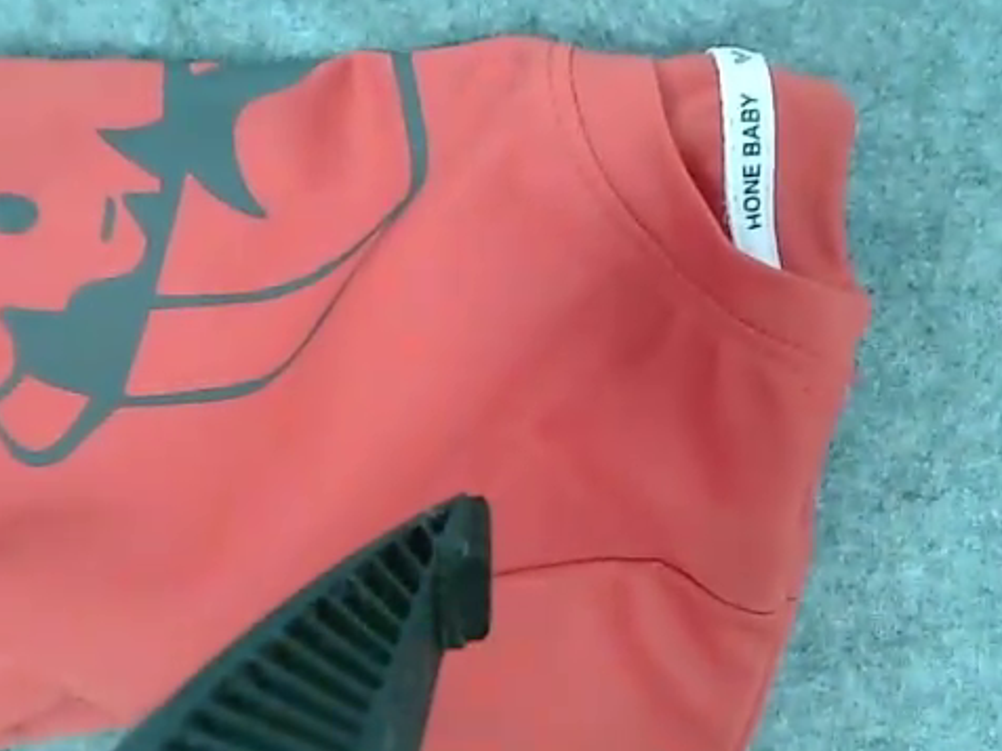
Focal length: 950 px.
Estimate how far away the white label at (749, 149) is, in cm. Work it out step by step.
True size ~ 4.3 cm
Opposite edges: (738, 49), (762, 262)
Size in pixels = sqrt((762 - 738)**2 + (262 - 49)**2) = 214 px
Depth = focal length * true size / size in pixels = 950 * 4.3 / 214 = 19.1 cm
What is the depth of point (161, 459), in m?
0.20
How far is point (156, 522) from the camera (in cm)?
19.4
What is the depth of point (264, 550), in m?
0.19
